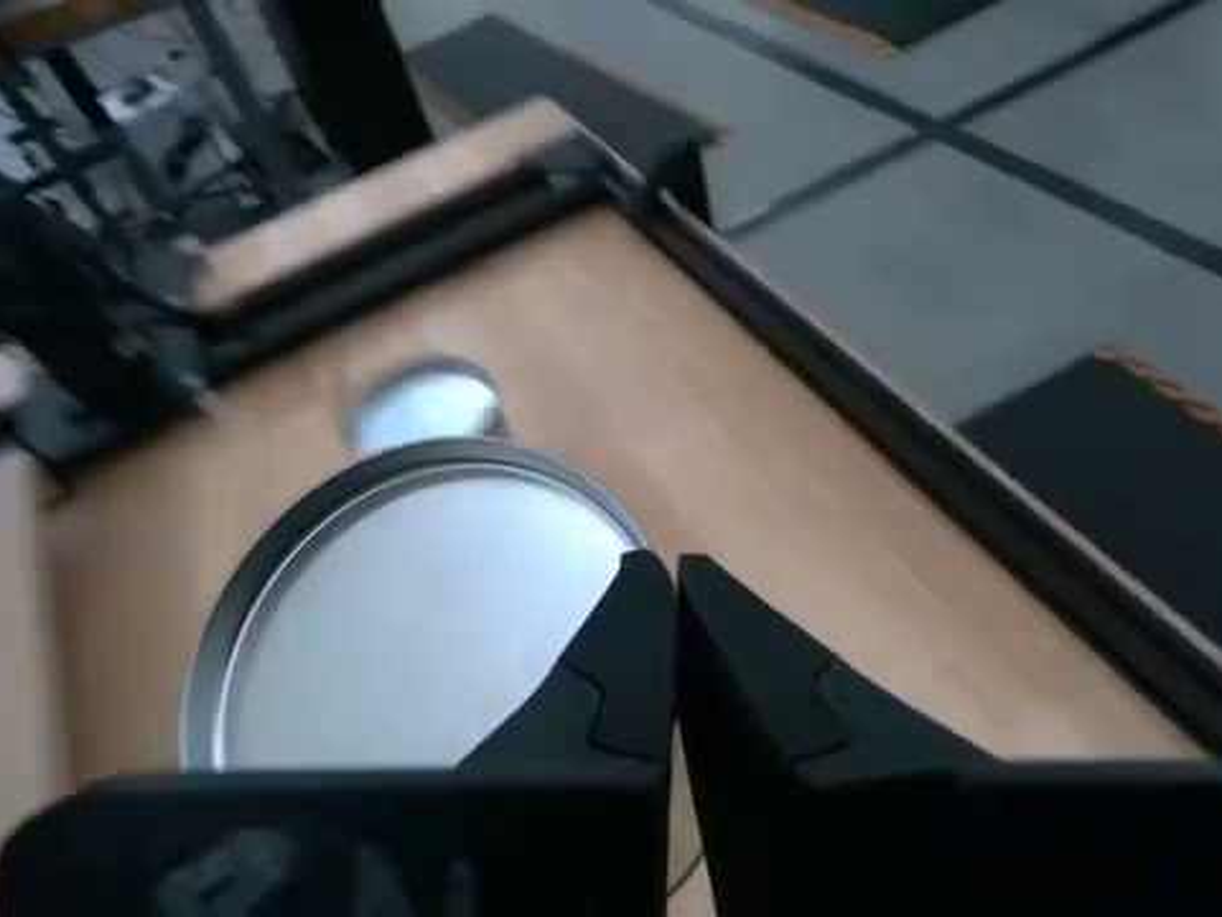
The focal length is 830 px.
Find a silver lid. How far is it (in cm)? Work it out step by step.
Location: (434, 403)
Edges: (356, 411), (494, 392)
Size in pixels = sqrt((494 - 356)^2 + (411 - 392)^2) = 139 px
Actual size: about 6.3 cm
Depth = focal length * actual size / size in pixels = 830 * 6.3 / 139 = 37.6 cm
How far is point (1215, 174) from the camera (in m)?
1.748
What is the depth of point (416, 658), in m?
0.121
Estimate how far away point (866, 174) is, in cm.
201.6
